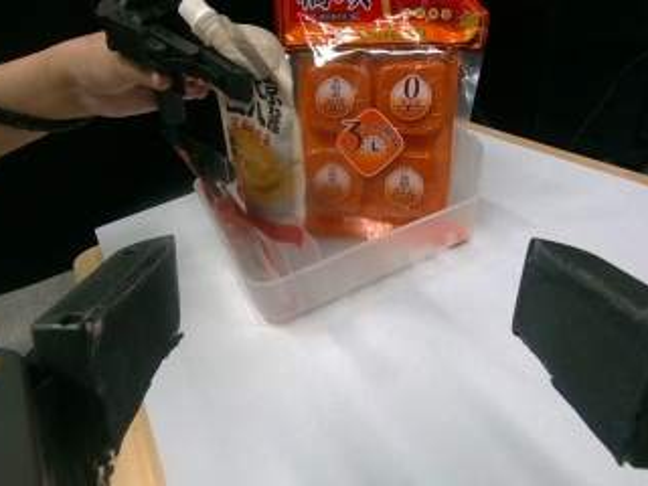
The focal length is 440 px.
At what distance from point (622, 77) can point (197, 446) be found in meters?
1.57

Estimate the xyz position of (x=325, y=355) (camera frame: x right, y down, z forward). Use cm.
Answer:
(0.0, 8.4, 33.0)

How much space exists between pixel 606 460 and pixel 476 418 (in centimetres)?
6.7

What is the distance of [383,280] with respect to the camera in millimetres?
389

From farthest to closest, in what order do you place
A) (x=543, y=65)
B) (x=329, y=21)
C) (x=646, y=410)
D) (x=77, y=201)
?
(x=543, y=65) > (x=77, y=201) > (x=329, y=21) > (x=646, y=410)

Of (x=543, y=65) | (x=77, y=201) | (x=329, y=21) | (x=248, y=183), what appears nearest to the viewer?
(x=248, y=183)

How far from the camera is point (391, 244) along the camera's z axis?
0.36m

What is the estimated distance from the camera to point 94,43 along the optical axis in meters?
0.34

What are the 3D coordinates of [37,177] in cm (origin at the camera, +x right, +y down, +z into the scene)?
(-81.6, -18.8, 120.7)

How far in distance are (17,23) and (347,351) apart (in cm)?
104.9

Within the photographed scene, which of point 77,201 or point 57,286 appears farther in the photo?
point 57,286

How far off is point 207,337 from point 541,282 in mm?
319

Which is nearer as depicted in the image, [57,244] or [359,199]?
[359,199]

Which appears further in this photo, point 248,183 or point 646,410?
point 248,183

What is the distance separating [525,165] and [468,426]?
0.35 meters

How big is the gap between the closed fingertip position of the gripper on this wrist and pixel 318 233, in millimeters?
337

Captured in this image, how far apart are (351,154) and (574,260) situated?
1.136 feet

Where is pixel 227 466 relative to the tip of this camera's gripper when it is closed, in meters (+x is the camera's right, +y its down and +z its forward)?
(-0.063, 0.132, 0.156)

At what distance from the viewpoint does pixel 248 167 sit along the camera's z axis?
31.9 centimetres

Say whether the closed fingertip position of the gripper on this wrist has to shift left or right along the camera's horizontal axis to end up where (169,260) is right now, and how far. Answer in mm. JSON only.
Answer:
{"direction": "left", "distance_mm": 32}

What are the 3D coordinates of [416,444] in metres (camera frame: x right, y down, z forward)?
(0.055, 0.120, 0.264)

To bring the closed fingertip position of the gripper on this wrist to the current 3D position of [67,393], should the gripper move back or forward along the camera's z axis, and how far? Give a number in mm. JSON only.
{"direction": "back", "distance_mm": 55}

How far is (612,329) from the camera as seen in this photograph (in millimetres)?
68

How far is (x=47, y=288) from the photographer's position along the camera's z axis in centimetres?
153.4

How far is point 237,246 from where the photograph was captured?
360mm

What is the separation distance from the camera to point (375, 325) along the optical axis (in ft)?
1.14

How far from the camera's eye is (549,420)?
10.47 inches
